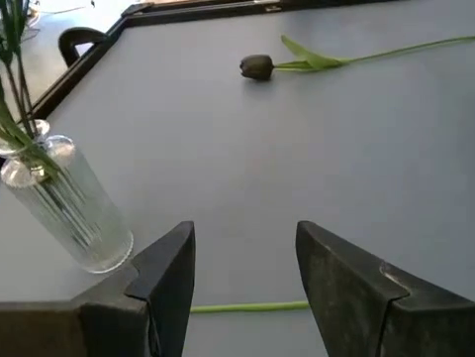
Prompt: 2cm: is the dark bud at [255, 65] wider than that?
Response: Yes.

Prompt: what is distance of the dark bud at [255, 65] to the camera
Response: Close to 43.5cm.

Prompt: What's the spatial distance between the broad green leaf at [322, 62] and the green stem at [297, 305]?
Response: About 33.8cm apart.

